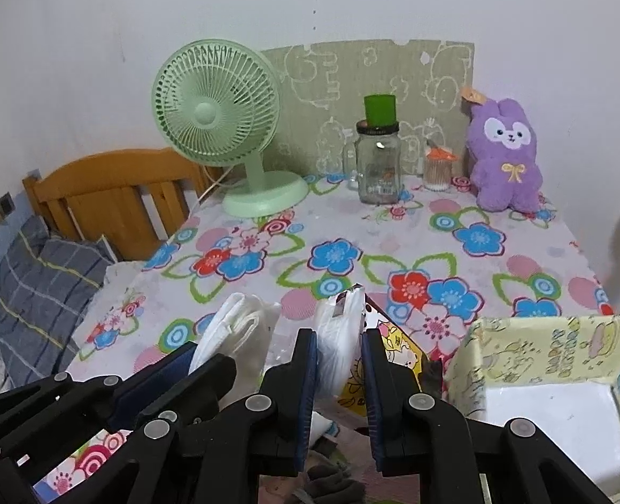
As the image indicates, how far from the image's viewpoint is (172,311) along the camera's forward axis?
0.41 m

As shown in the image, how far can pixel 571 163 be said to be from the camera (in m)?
0.53

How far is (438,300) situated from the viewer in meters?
0.36

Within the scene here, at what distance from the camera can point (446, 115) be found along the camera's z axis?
22.22 inches

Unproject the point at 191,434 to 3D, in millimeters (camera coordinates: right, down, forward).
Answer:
(-31, 46, 70)

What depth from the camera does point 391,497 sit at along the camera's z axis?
0.652 ft

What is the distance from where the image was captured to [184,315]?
1.322 ft

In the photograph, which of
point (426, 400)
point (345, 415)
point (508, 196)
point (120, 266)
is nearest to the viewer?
point (426, 400)

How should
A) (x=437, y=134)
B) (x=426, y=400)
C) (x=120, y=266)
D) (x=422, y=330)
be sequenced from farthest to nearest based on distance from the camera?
(x=120, y=266) → (x=437, y=134) → (x=422, y=330) → (x=426, y=400)

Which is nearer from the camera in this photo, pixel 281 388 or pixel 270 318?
pixel 281 388

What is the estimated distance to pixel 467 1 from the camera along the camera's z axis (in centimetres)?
41.5

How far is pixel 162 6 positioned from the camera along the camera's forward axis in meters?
0.53

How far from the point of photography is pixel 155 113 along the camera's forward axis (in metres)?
0.47

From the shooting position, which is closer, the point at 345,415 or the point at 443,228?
the point at 345,415

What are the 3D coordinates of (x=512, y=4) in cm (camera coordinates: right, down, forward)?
(35.6, -46.0, 38.6)

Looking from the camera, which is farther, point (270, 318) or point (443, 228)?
point (443, 228)

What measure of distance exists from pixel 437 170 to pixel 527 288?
286 millimetres

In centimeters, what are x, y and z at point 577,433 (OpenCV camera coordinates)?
(23.1, 16.1, 18.3)

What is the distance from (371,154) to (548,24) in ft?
1.49

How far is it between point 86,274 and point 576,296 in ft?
3.71

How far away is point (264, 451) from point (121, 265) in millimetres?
797

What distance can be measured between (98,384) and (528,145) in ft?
2.06

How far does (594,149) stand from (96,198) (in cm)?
134.5
